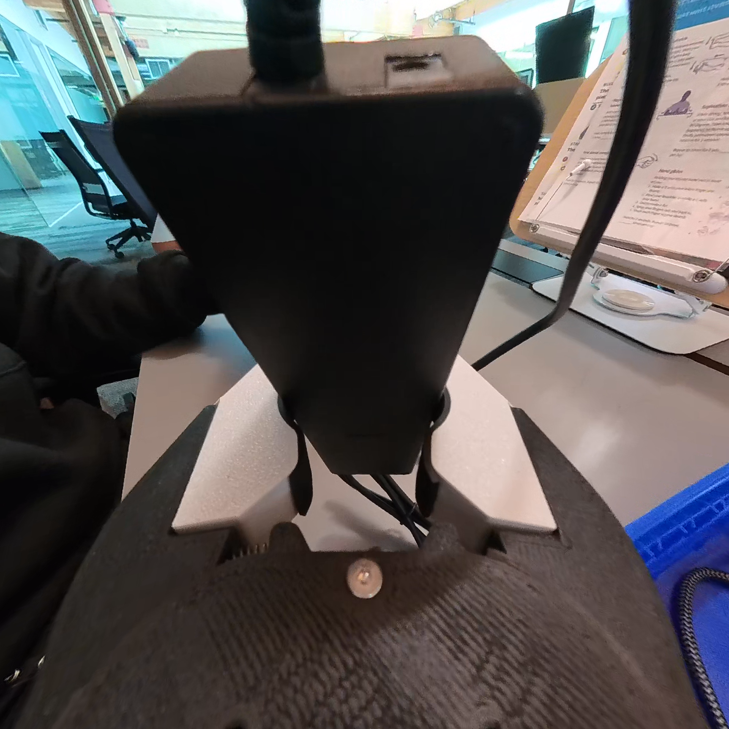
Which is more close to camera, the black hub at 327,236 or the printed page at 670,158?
the black hub
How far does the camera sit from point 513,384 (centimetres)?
about 33.0 centimetres
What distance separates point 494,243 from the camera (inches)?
about 1.9 inches
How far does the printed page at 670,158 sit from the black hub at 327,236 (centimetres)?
about 47.8 centimetres
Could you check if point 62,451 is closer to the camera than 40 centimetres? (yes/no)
yes
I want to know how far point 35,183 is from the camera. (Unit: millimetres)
about 3954 millimetres
